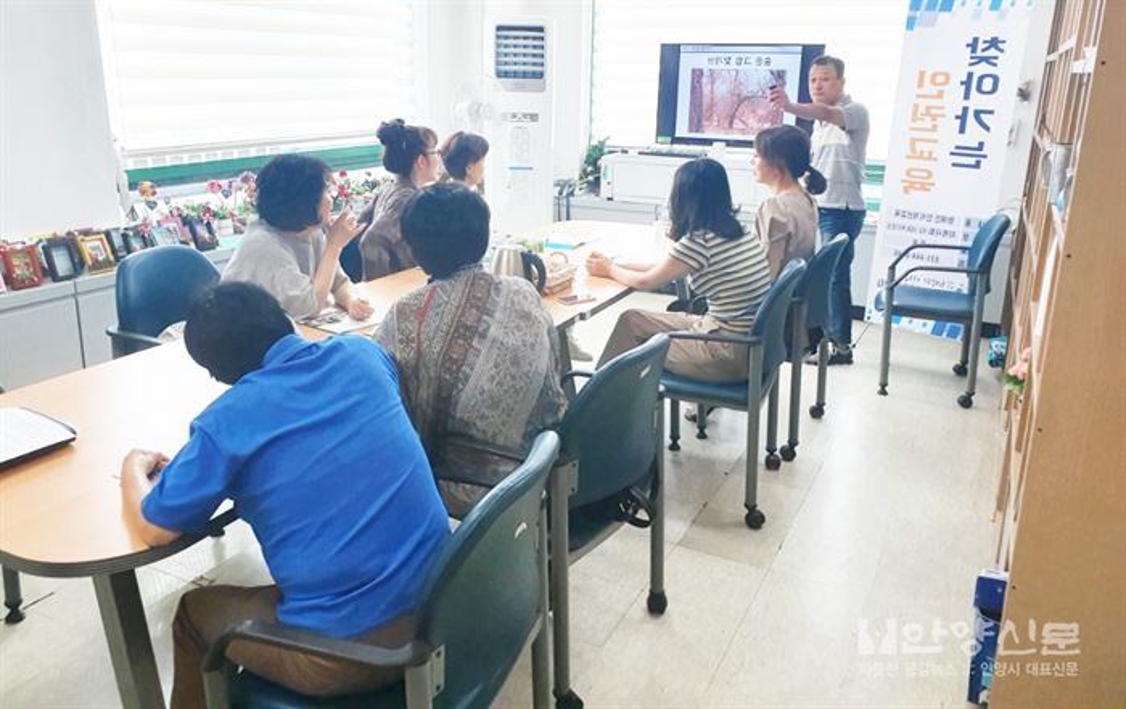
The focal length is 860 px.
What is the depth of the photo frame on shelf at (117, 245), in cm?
348.8
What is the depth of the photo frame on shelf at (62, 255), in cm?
327.9
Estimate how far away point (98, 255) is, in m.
3.389
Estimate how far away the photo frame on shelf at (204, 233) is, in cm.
383.2
